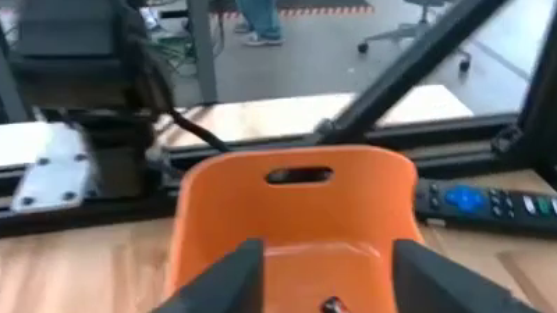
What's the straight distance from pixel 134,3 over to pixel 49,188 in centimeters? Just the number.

17.3

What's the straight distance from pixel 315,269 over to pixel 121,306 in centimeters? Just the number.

13.3

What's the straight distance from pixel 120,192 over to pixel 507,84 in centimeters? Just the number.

221.0

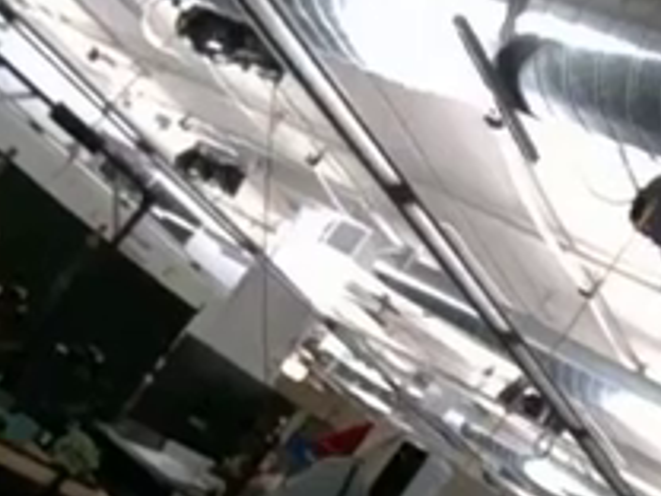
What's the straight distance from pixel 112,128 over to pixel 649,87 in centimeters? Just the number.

300.9

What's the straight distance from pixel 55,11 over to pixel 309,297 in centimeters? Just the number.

187.5

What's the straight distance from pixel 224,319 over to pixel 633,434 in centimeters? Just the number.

216.0

